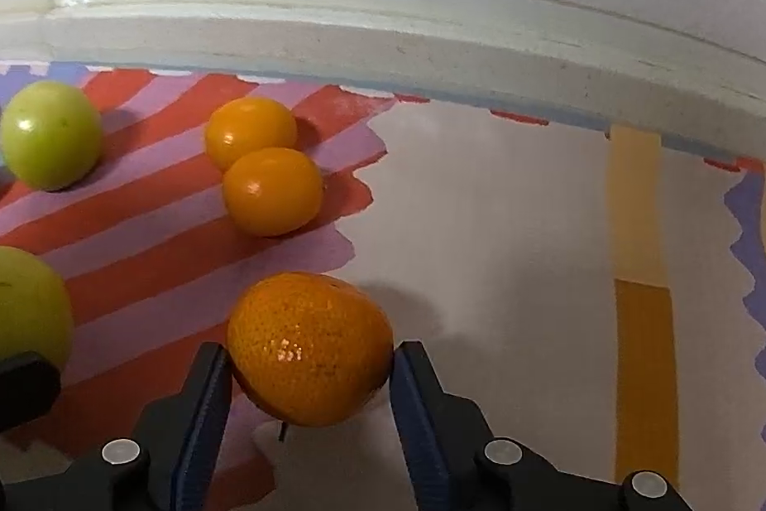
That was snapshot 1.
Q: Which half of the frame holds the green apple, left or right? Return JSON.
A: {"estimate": "left"}
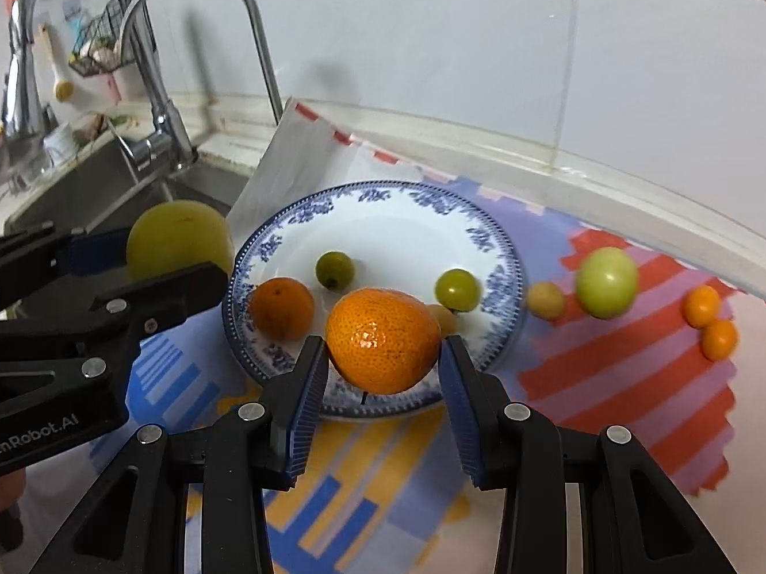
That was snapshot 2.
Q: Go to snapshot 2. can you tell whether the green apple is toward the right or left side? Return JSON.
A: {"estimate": "right"}
